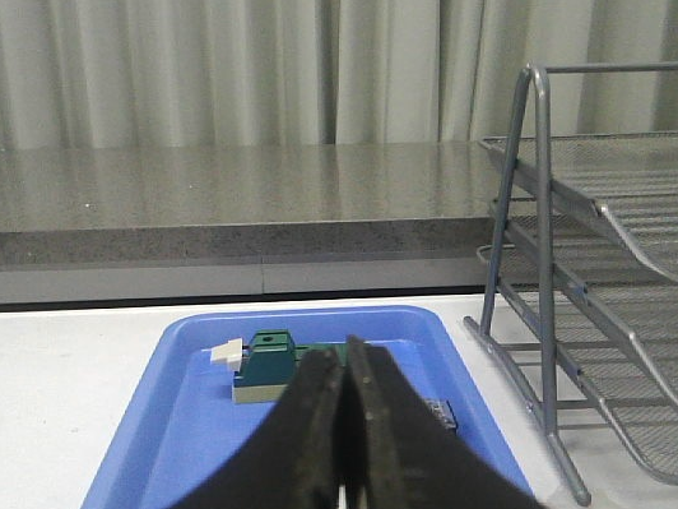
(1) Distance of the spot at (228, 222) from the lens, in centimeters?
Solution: 71.6 cm, roughly.
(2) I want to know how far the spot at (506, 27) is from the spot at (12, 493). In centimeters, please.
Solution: Around 111.6 cm, point to point.
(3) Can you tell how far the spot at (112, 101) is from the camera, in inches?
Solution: Looks like 47.5 in.
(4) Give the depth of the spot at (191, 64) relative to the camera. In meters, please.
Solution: Around 1.182 m.
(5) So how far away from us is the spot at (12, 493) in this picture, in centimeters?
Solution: Around 42.8 cm.
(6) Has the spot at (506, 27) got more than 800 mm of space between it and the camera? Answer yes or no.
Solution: yes
